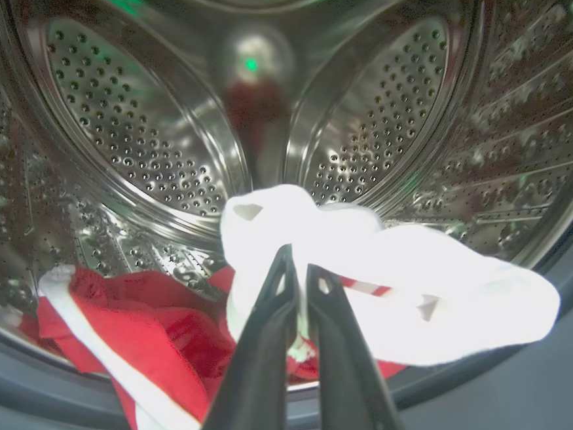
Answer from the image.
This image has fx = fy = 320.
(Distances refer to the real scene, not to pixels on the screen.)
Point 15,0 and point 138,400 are 12.2 inches apart.
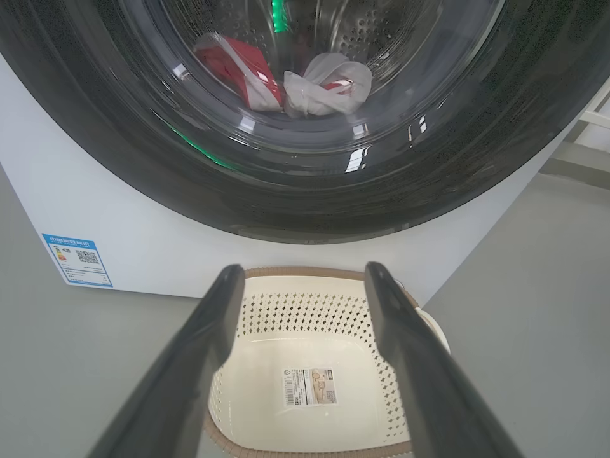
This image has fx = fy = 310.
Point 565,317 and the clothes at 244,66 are 31.5 inches apart.
